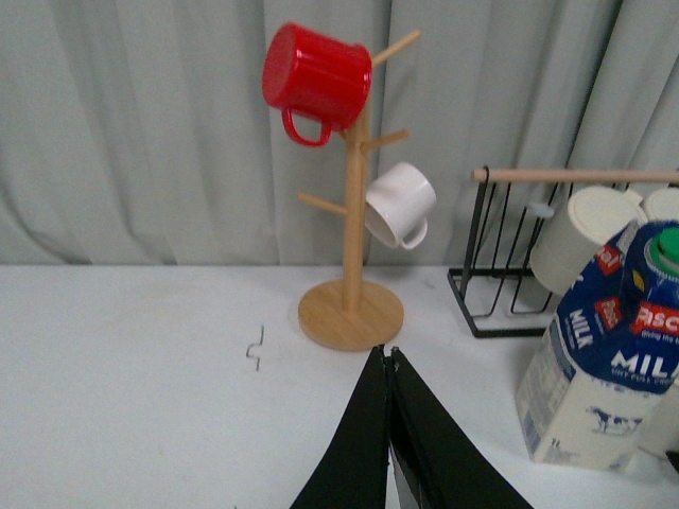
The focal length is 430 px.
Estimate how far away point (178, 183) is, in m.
0.510
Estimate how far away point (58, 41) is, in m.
0.416
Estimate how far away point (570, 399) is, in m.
0.309
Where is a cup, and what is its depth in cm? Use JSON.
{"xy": [316, 76], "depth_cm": 32.5}
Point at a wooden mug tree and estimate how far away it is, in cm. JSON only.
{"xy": [350, 313], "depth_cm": 49.9}
